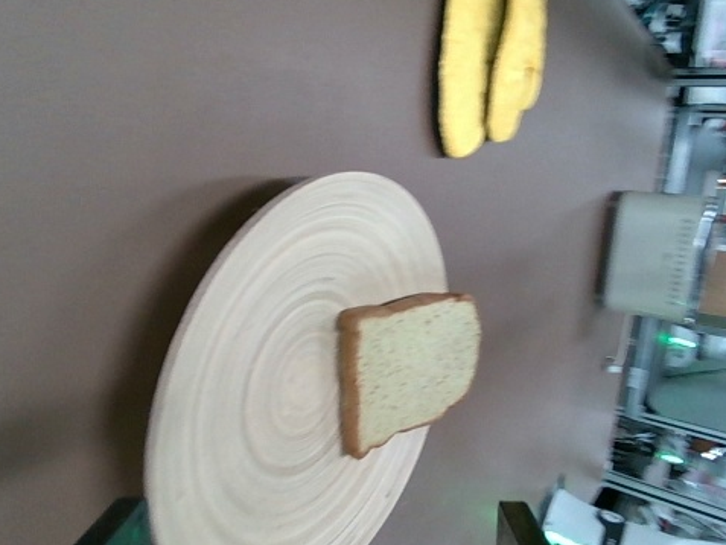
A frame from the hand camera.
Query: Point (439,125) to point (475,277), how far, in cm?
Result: 19.3
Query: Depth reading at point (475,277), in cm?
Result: 65.2
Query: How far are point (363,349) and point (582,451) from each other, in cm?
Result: 111.0
